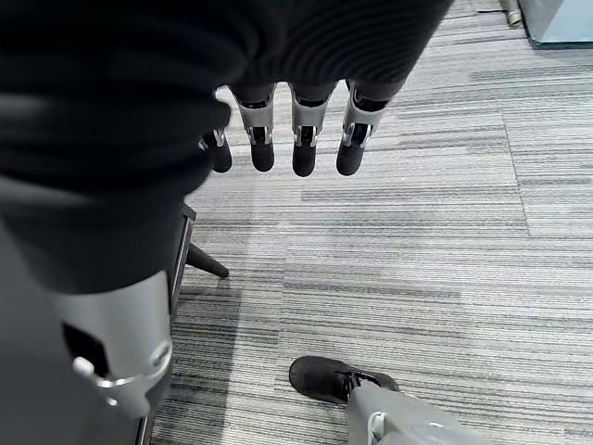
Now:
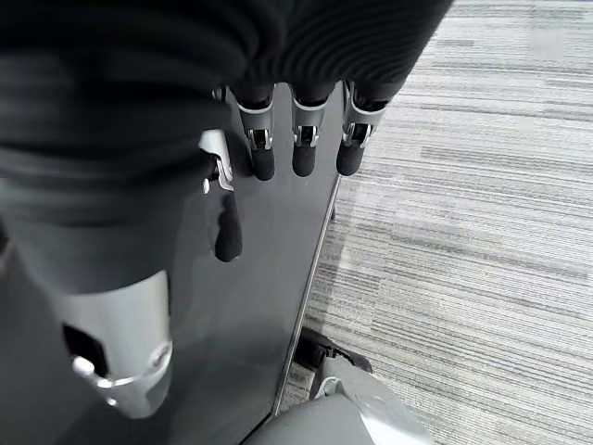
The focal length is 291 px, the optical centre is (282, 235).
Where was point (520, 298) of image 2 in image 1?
[405, 326]
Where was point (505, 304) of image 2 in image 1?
[393, 335]
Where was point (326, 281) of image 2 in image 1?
[226, 345]
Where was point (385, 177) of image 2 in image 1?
[273, 225]
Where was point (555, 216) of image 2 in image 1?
[423, 240]
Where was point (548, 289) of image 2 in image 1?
[428, 313]
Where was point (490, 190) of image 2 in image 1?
[364, 224]
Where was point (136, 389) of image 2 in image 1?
on the gripper
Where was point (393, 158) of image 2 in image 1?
[276, 206]
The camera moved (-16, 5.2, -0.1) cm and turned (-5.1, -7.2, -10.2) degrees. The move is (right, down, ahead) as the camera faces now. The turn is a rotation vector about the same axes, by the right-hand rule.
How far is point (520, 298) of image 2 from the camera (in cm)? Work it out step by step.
Same point in image 1: (405, 326)
Lens distortion: small
Corrected for the turn = (405, 326) rotated by (5.1, 7.2, 10.2) degrees = (430, 327)
Disparity in x = 430 - 520 = -90 px
Pixels from centre = 430 - 282 = 148 px
Depth = (focal length * move right - pixels from centre * move ahead) / disparity = (291 * (-16) - 148 * (-0.1)) / (-90) = (-4656 - (-14.8)) / (-90) = -4641.2 / (-90) = 51.6 cm
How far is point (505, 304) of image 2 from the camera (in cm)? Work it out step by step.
Same point in image 1: (393, 335)
Lens distortion: small
Corrected for the turn = (393, 335) rotated by (5.1, 7.2, 10.2) degrees = (415, 333)
Disparity in x = 415 - 505 = -90 px
Pixels from centre = 415 - 282 = 133 px
Depth = (focal length * move right - pixels from centre * move ahead) / disparity = (291 * (-16) - 133 * (-0.1)) / (-90) = (-4656 - (-13.3)) / (-90) = -4642.7 / (-90) = 51.6 cm
